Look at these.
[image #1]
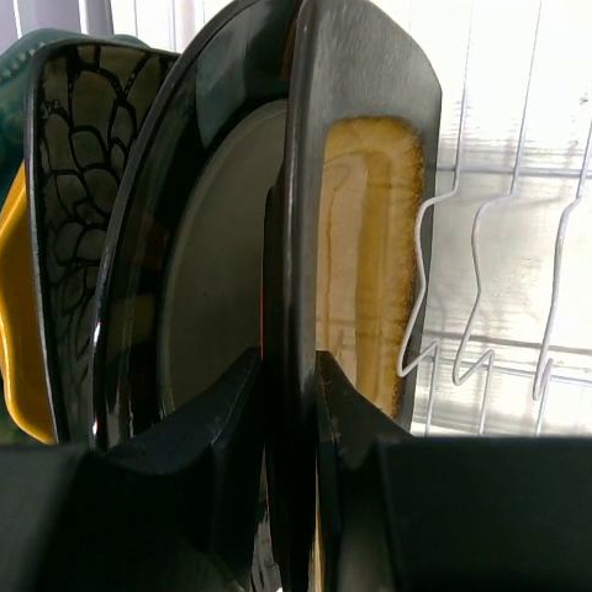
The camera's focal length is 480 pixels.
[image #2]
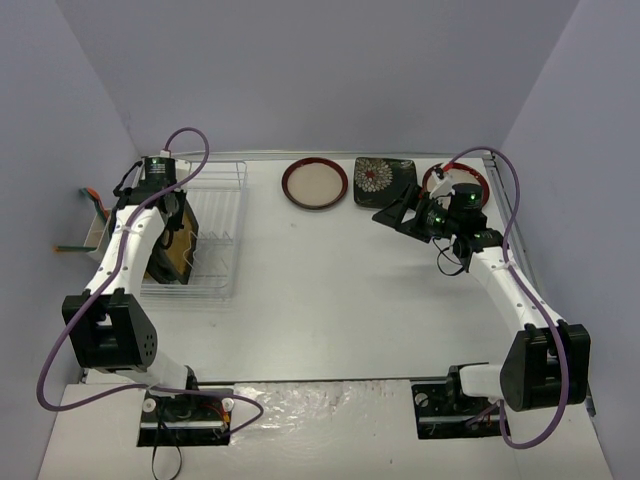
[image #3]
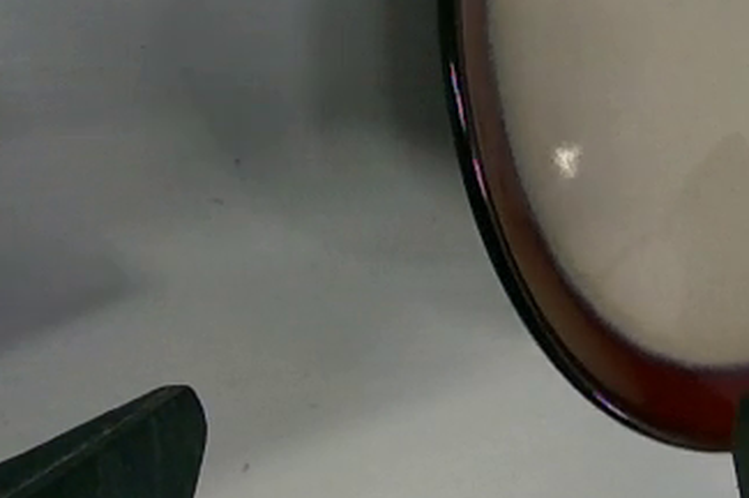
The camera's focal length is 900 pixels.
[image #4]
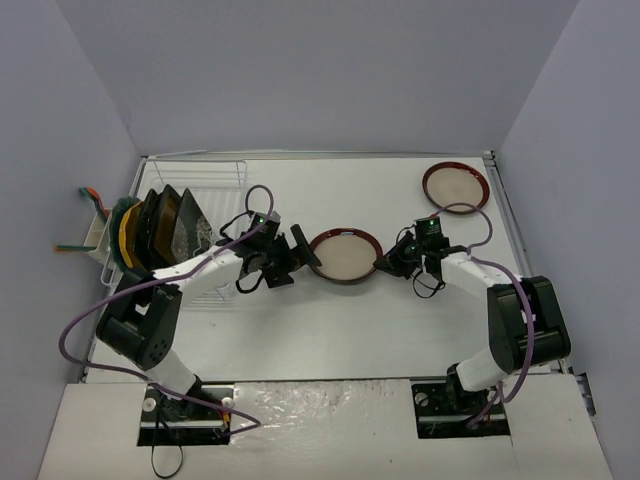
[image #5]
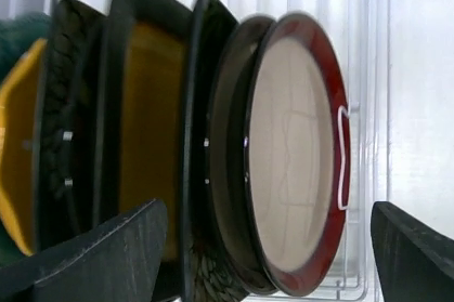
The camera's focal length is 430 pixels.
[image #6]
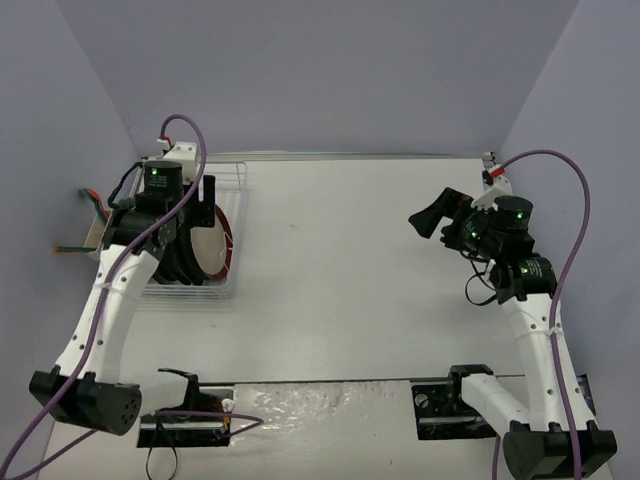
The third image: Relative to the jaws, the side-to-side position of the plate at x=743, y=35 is 64 millimeters to the right.
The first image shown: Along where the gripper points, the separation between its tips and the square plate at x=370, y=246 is 78 millimeters.
